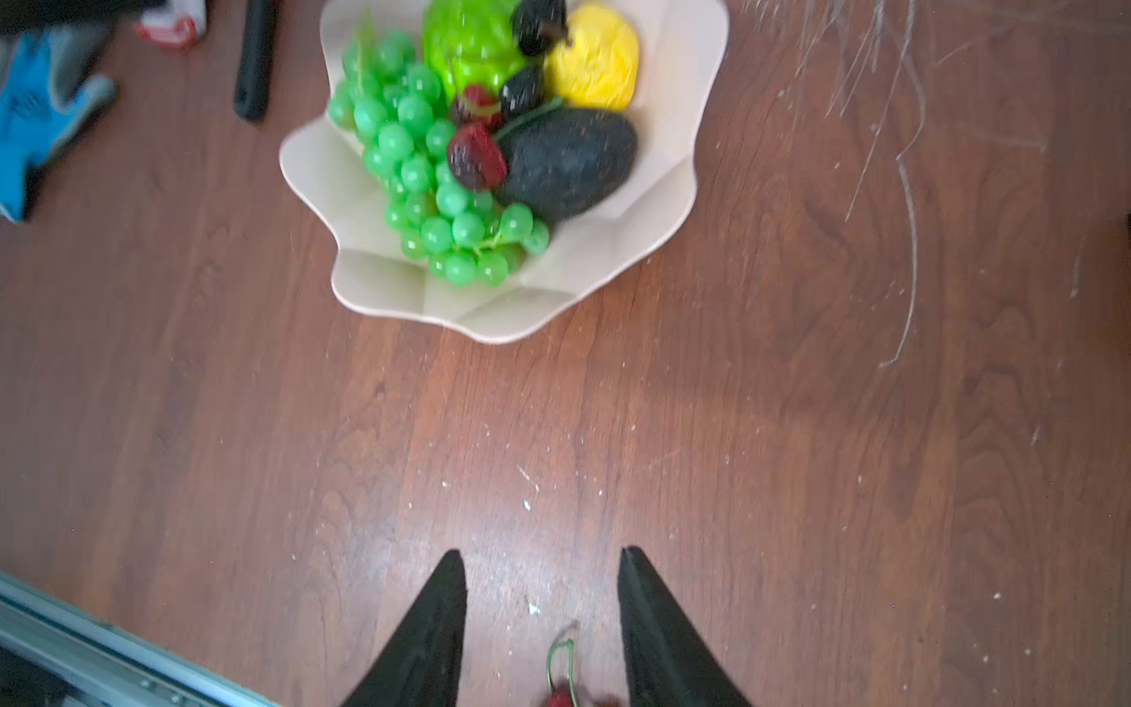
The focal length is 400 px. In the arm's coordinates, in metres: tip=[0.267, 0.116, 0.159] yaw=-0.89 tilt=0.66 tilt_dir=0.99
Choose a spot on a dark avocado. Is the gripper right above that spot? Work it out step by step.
Dark avocado: pixel (571, 153)
Spot straight below the gripper: (596, 474)
Offset right in the picture ~ -0.004 m
Offset up in the picture ~ 0.159 m
Picture right, in the arm's axes = (cos(yaw), sin(yaw)) = (cos(-0.89), sin(-0.89)) = (0.629, -0.777)
Picture up, in the arm's axes = (-sin(yaw), cos(yaw)) = (0.777, 0.629)
Move = offset right * picture right + offset up * picture up = -0.004 * (0.629, -0.777) + 0.159 * (0.777, 0.629) = (0.121, 0.103) m
Target = tip + move = (0.267, 0.116) + (0.121, 0.103) = (0.388, 0.219) m
Distance to move = sqrt(0.121**2 + 0.103**2) = 0.159 m
Lined up (within 0.02 m)? 0.159 >= 0.02, so no
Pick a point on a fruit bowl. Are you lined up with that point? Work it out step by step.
Fruit bowl: pixel (602, 241)
Spot straight below the gripper: (596, 474)
Offset right in the picture ~ 0.009 m
Offset up in the picture ~ 0.124 m
Picture right, in the arm's axes = (cos(yaw), sin(yaw)) = (cos(-0.89), sin(-0.89)) = (0.629, -0.777)
Picture up, in the arm's axes = (-sin(yaw), cos(yaw)) = (0.777, 0.629)
Move = offset right * picture right + offset up * picture up = 0.009 * (0.629, -0.777) + 0.124 * (0.777, 0.629) = (0.102, 0.071) m
Target = tip + move = (0.267, 0.116) + (0.102, 0.071) = (0.369, 0.187) m
Distance to move = sqrt(0.102**2 + 0.071**2) = 0.124 m
Lined up (within 0.02 m)? 0.124 >= 0.02, so no
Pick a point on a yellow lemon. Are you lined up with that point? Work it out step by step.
Yellow lemon: pixel (594, 62)
Spot straight below the gripper: (596, 474)
Offset right in the picture ~ 0.010 m
Offset up in the picture ~ 0.204 m
Picture right, in the arm's axes = (cos(yaw), sin(yaw)) = (cos(-0.89), sin(-0.89)) = (0.629, -0.777)
Picture up, in the arm's axes = (-sin(yaw), cos(yaw)) = (0.777, 0.629)
Move = offset right * picture right + offset up * picture up = 0.010 * (0.629, -0.777) + 0.204 * (0.777, 0.629) = (0.165, 0.121) m
Target = tip + move = (0.267, 0.116) + (0.165, 0.121) = (0.432, 0.237) m
Distance to move = sqrt(0.165**2 + 0.121**2) = 0.205 m
Lined up (within 0.02 m)? 0.205 >= 0.02, so no
